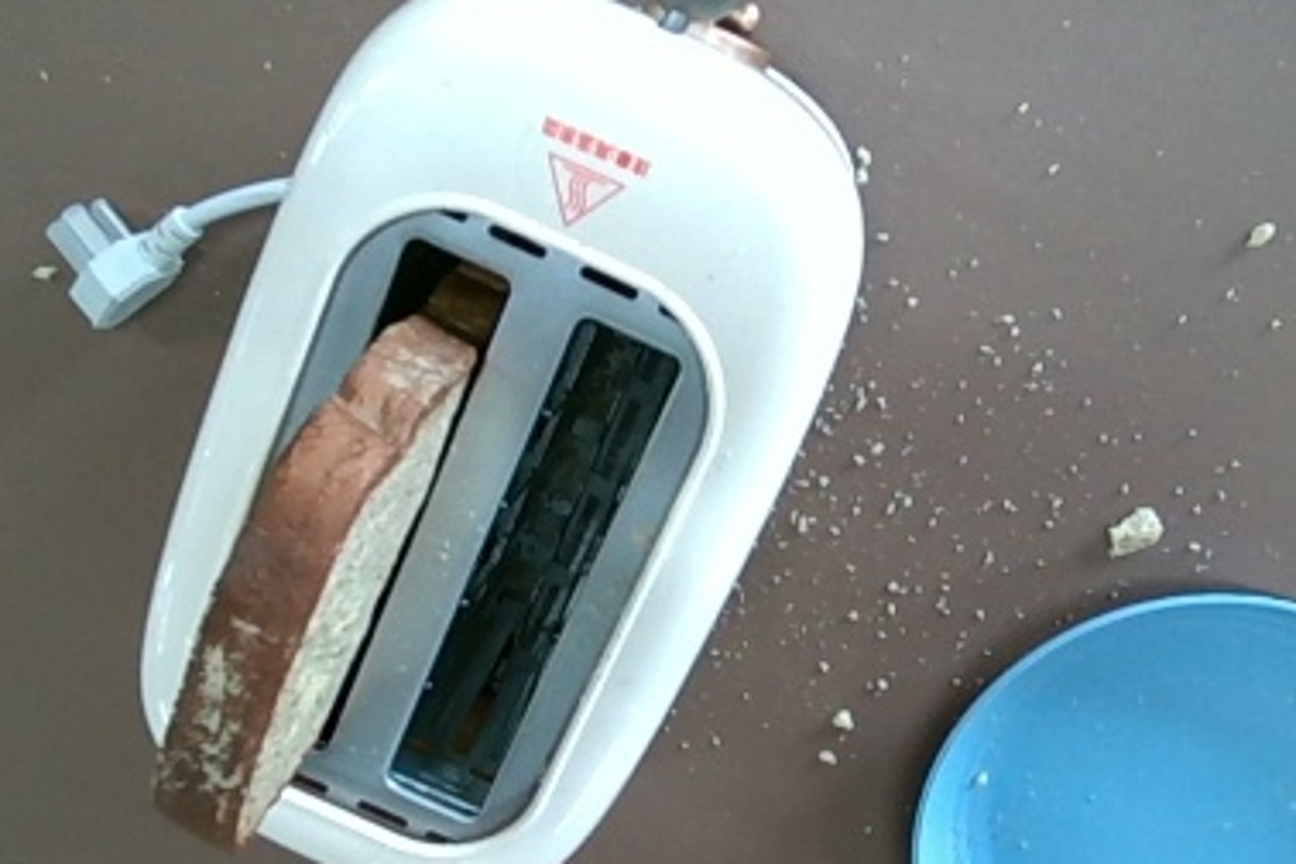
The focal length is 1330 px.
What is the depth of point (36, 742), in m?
0.522
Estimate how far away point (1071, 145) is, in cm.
42.0
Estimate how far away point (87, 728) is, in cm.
51.8
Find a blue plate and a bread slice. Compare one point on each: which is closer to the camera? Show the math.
Blue plate: at (1208, 821), depth ≈ 48.1 cm
Bread slice: at (330, 519), depth ≈ 24.0 cm
Compare the depths: 24.0 < 48.1
Closer: bread slice
